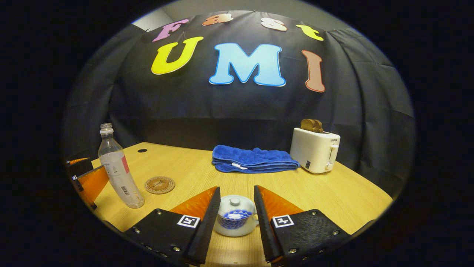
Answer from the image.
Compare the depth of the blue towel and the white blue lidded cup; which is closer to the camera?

white blue lidded cup

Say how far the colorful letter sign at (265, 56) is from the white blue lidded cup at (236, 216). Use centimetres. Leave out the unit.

73.8

